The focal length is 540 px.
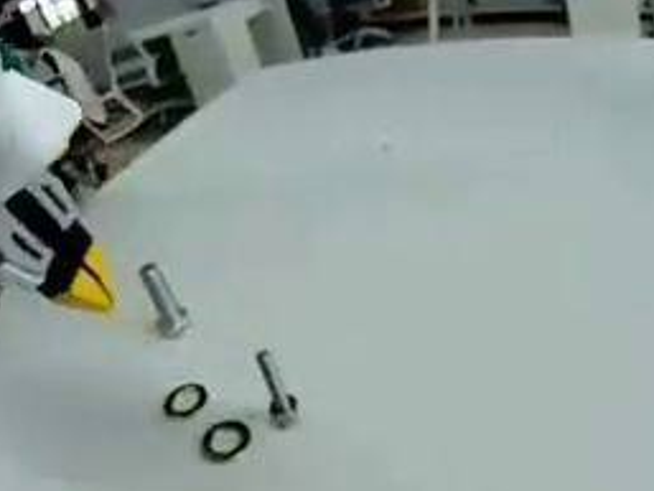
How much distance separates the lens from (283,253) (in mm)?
526

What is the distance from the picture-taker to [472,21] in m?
4.669

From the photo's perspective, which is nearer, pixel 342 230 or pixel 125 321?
pixel 125 321

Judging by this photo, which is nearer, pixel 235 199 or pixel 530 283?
pixel 530 283

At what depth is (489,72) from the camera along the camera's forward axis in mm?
880

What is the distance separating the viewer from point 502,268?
1.410 feet

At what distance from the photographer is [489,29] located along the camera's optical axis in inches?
171.89

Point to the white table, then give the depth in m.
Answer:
[553, 324], 0.364 m

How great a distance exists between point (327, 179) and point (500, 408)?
15.51 inches

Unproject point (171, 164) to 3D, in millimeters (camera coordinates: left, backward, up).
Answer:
(248, -852, 137)

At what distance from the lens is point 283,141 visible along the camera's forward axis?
2.616ft

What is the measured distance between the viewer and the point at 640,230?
43.2cm

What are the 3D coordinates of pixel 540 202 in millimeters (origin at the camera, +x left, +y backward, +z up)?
(-213, -502, 47)

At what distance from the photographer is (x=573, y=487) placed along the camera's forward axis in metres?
0.254

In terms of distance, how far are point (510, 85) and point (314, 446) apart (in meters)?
0.692

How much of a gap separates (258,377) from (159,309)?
0.406 ft

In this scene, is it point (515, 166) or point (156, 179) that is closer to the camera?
point (515, 166)

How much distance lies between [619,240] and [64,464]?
493 millimetres
